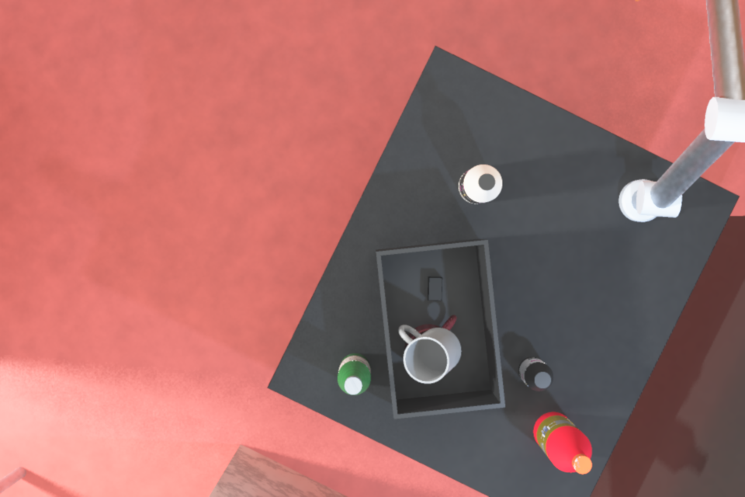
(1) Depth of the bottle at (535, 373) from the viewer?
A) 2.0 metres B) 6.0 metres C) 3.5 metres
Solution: A)
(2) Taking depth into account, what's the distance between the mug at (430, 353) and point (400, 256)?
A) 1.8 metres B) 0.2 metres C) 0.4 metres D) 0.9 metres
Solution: B)
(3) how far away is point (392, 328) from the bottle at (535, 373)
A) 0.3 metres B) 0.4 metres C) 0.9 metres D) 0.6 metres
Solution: A)
